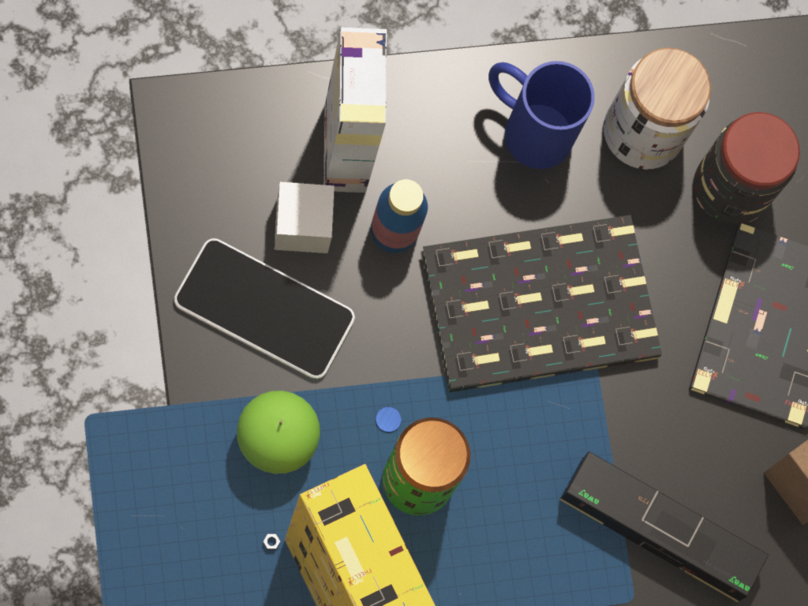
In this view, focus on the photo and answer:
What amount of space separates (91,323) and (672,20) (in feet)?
3.064

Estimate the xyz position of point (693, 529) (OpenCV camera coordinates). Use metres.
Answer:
(0.263, 0.206, 2.039)

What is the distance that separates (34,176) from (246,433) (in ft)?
3.777

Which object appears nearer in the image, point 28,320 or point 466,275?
point 466,275

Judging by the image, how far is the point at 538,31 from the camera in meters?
3.190

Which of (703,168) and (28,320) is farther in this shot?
(28,320)

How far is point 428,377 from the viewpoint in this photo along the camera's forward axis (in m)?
2.089

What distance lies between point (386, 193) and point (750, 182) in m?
0.332

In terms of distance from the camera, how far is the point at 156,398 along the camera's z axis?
9.806 feet

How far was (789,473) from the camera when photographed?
2.042 m

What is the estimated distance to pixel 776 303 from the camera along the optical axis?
84.03 inches

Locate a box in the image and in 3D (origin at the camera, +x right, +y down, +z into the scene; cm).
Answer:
(355, 109), at (-4.2, -16.8, 194.8)

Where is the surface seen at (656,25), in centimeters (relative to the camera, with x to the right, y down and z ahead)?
(36.1, -39.6, 321.2)

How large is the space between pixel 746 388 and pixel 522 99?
0.345 metres

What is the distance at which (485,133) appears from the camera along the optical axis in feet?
7.091

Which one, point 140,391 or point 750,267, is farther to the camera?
point 140,391

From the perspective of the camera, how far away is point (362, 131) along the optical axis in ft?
6.459

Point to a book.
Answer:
[759,329]

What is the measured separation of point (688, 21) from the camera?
3219mm
